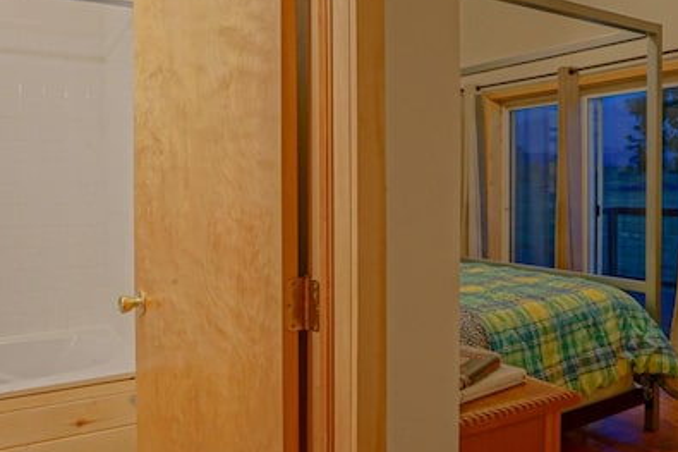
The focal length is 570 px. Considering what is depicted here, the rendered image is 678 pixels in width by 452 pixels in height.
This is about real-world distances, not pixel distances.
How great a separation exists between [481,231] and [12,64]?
12.4ft

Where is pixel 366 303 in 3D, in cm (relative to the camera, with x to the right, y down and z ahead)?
(4, 11, 80)

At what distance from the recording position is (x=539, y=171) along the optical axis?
4993 mm

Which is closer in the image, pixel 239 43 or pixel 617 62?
pixel 239 43

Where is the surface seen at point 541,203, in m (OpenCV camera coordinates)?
(1.71, -0.20, 4.99)

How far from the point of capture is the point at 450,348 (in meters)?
0.92

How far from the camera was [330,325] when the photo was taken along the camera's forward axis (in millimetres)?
846

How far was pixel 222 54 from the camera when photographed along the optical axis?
3.38ft

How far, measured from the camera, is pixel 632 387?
2599 mm

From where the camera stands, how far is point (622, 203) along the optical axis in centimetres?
450

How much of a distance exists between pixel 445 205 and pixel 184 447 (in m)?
0.80

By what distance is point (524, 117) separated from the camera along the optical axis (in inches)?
198

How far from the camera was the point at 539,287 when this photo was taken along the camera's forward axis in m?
2.64

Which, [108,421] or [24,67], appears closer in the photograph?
[108,421]

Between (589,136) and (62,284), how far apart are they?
13.0ft

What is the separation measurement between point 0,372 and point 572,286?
2.80m

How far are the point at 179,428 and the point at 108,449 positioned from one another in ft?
3.27

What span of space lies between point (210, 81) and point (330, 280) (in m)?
0.49

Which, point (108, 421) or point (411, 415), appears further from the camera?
point (108, 421)

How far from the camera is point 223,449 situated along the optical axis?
1.07 m

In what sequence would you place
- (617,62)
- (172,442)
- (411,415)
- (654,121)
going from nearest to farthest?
(411,415) → (172,442) → (654,121) → (617,62)

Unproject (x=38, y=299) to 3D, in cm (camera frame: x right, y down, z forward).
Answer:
(-163, 40, 295)

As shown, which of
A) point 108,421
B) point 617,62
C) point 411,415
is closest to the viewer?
point 411,415
